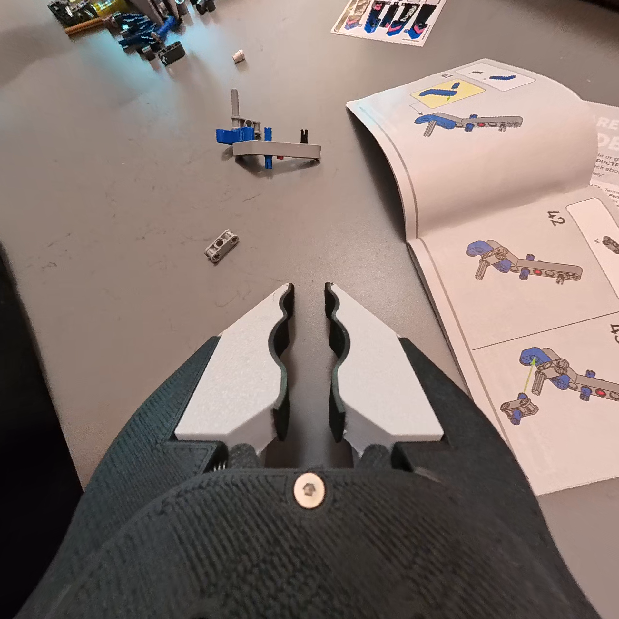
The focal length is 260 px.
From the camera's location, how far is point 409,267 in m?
0.153

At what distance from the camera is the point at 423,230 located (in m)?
0.152

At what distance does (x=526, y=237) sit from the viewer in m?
0.141

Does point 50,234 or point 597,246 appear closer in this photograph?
point 597,246

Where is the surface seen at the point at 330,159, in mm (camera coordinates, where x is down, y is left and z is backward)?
(-105, -15, -182)

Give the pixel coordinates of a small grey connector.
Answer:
(221, 242)

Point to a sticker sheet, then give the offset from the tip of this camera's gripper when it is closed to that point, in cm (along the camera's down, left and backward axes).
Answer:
(388, 20), offset (-22.3, -6.5, -6.0)

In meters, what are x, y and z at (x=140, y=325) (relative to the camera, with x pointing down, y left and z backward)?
(0.010, 0.108, -0.166)

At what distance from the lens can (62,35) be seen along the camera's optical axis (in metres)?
0.276

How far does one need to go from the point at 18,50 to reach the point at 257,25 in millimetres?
272

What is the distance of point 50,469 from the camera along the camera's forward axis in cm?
14.5

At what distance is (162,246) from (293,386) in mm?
133

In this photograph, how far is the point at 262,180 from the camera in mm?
186

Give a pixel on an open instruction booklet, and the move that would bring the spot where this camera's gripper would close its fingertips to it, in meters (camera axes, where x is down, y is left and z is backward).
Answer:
(502,217), offset (-0.037, -0.109, 0.006)

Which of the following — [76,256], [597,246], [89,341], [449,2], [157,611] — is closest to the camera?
[157,611]

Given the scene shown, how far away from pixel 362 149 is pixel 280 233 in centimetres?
8.4

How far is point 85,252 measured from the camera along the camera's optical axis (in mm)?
189

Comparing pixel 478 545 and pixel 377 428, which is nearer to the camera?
pixel 478 545

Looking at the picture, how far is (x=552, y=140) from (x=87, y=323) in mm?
294

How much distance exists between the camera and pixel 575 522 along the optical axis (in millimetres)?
110
